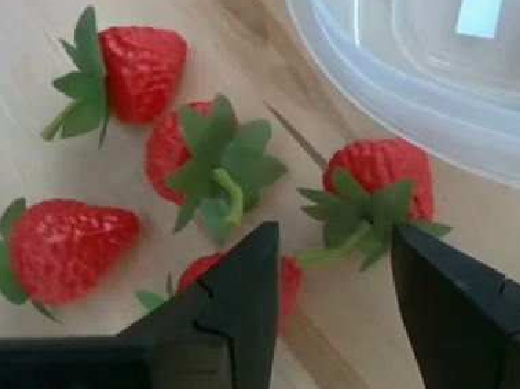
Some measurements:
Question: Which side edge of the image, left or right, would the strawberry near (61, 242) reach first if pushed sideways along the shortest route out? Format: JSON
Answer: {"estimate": "left"}

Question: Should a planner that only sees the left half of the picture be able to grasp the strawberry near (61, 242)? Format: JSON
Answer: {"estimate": "yes"}

